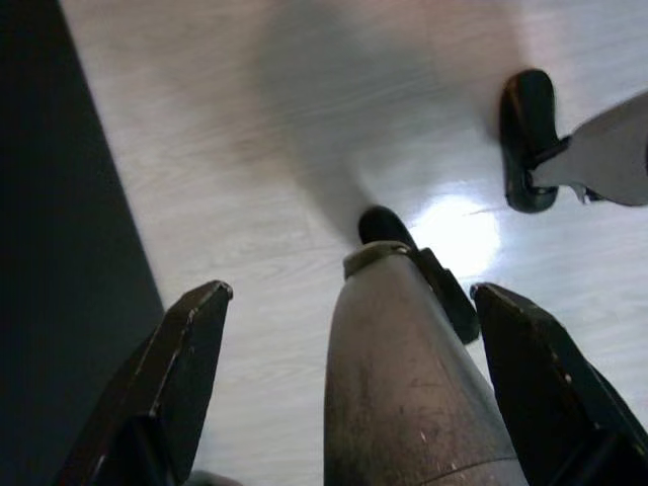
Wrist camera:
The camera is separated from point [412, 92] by 55.7 cm.
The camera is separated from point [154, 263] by 64.4 cm.
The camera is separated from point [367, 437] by 12.9 cm.
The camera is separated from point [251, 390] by 68.1 cm.
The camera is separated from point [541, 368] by 7.8 cm.
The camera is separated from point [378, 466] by 12.0 cm.
